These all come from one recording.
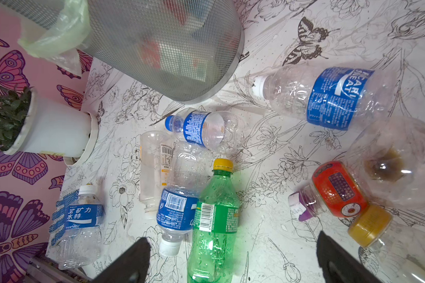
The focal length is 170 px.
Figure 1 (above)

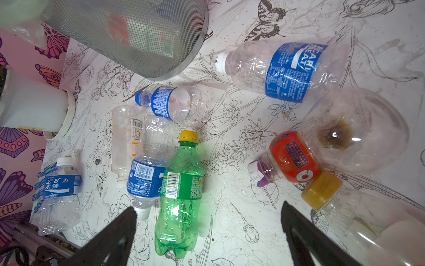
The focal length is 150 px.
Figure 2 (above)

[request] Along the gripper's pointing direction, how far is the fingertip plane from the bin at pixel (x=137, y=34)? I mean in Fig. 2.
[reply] About 19.9cm
